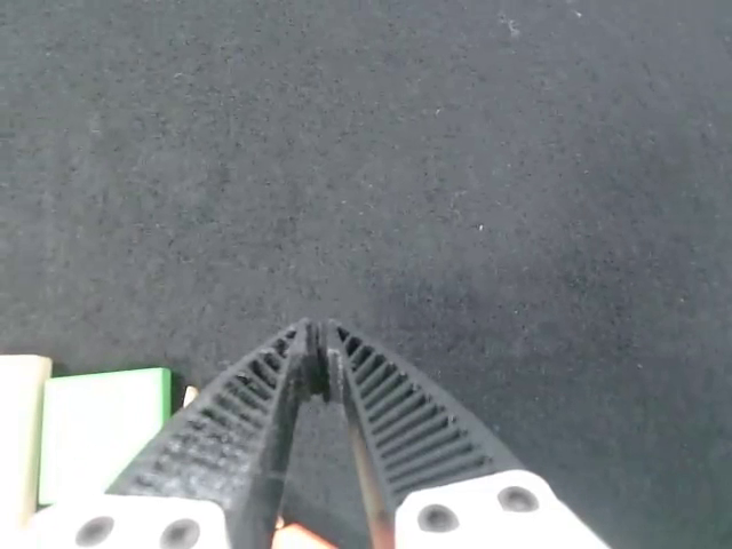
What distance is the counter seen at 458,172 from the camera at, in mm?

approx. 189 millimetres

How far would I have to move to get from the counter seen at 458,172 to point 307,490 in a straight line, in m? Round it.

approx. 0.12 metres

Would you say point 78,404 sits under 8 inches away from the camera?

yes

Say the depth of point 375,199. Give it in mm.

approx. 185 millimetres

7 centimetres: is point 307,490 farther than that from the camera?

yes

